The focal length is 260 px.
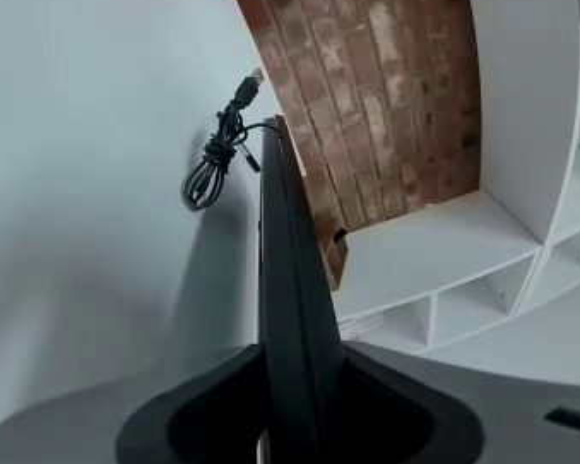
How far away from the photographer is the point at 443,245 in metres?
0.52

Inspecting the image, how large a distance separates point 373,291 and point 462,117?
1.619 ft

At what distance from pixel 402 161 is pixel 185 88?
55.1 cm

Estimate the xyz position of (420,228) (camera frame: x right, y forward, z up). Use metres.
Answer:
(0.309, 0.577, 0.006)

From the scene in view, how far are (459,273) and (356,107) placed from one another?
0.42 m

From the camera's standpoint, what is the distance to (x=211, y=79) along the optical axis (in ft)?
1.16

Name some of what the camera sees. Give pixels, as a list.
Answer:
- keyboard [293,295]

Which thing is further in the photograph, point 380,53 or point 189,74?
point 380,53

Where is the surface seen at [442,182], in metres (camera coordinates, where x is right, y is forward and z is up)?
(0.436, 0.668, 0.139)

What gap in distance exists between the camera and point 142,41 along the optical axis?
0.645 ft

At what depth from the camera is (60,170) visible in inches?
4.24

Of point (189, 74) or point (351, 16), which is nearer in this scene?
point (189, 74)

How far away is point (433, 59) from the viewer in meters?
0.46

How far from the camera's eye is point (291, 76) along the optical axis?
491 mm

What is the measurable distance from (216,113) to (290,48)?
0.845 feet

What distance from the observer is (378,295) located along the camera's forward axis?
49.2cm

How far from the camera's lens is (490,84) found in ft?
1.34

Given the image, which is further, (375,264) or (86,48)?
(375,264)
